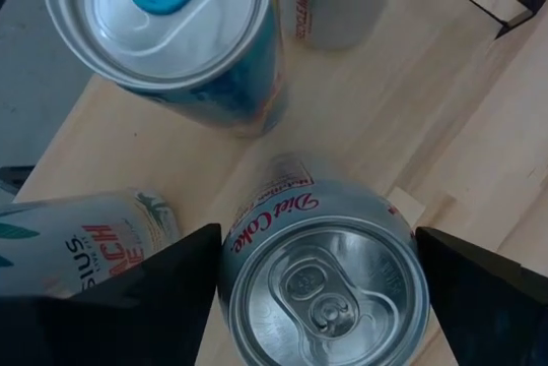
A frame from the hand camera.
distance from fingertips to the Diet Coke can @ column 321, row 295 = 1.0 inches.
